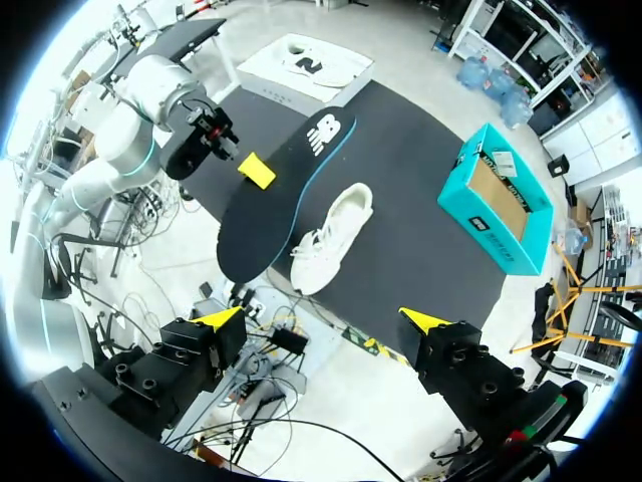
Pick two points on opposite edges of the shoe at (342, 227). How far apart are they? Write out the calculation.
Real span ≈ 27.6 cm
Edge pixels: (293, 287), (372, 192)
Apparent span = √((372 − 293)² + (287 − 192)²) = 124 px
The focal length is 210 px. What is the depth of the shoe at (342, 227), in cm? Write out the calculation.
Depth = focal length × real span / apparent span = 210 × 27.6 / 124 = 46.7 cm
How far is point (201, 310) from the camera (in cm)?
93.7
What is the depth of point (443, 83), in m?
1.497
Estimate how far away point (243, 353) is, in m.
1.047
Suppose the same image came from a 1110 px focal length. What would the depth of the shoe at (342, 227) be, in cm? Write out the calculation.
Depth = focal length × real span / apparent span = 1110 × 27.6 / 124 = 247.1 cm
